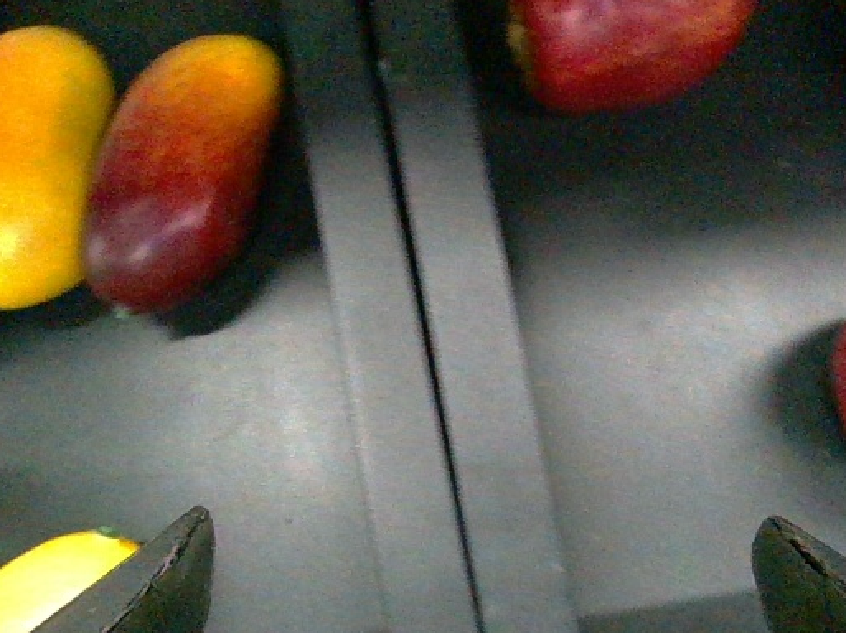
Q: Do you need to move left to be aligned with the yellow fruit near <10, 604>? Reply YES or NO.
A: YES.
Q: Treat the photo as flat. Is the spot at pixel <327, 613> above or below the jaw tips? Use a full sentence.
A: In the photo, the spot at pixel <327, 613> is below the jaw tips.
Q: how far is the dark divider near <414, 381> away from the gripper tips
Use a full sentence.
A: The straight-line distance between the gripper tips and the dark divider near <414, 381> is 101 millimeters.
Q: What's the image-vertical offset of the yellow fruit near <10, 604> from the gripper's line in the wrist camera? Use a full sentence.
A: In the end effector frame, the vertical misalignment between the approach axis and the yellow fruit near <10, 604> is 101 millimeters down.
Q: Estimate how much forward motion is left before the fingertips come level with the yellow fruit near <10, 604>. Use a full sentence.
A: Along where the gripper points, the separation between its tips and the yellow fruit near <10, 604> is 76 millimeters.
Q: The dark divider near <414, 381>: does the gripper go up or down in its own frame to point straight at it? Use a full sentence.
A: For pointing at the dark divider near <414, 381>, the required vertical shift in the end effector's frame is down.
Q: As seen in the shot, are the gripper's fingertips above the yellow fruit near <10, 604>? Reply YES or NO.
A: YES.
